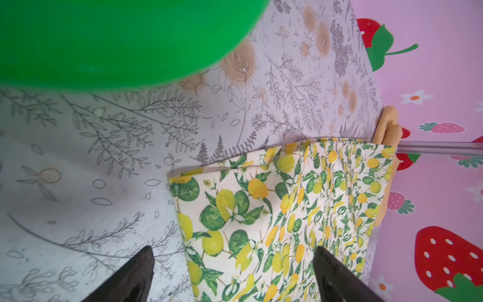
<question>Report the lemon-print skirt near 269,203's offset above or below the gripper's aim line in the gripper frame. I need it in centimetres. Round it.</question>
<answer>down: 3</answer>
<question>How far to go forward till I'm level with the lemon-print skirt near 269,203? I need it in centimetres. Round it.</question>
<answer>7</answer>
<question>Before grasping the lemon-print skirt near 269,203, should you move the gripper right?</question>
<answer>Yes</answer>
